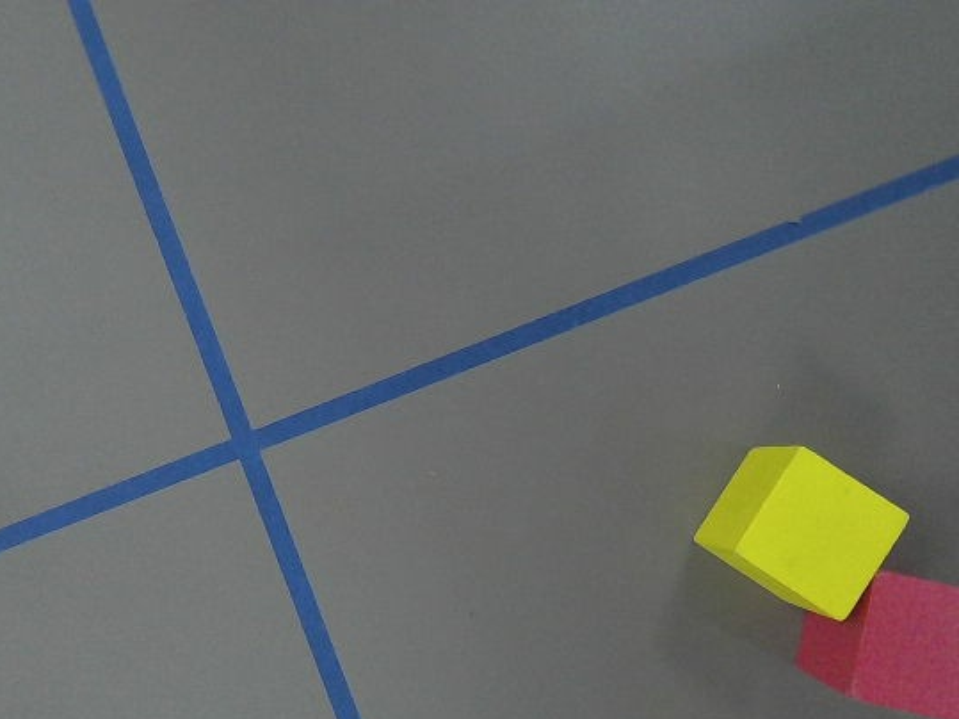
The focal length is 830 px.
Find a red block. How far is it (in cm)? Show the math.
Location: (894, 654)
Endpoints: (874, 702), (902, 575)
Size in pixels = √((902 − 874)² + (702 − 575)²) = 130 px
True size ≈ 4.9 cm
Depth = focal length × true size ÷ size in pixels = 830 × 4.9 ÷ 130 = 31.3 cm
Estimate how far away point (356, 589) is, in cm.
37.0
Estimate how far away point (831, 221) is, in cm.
36.7
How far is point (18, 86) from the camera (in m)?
0.383
